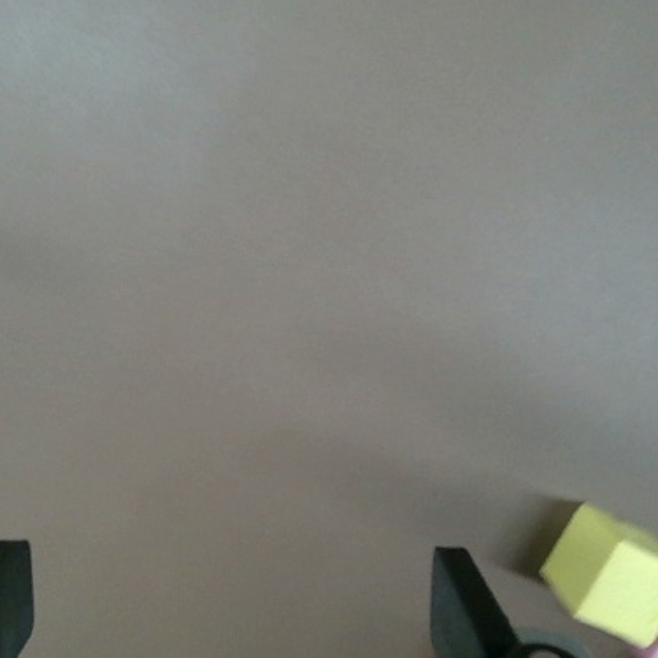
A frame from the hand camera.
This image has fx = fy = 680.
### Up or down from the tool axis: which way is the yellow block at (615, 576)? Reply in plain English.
For pointing at the yellow block at (615, 576), the required vertical shift in the gripper's own frame is down.

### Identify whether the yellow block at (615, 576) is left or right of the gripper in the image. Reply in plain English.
The lateral correction needed for the yellow block at (615, 576) is to the right.

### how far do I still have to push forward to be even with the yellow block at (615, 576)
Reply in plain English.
The remaining forward travel before the fingers are even with the yellow block at (615, 576) is 27.8 centimeters.

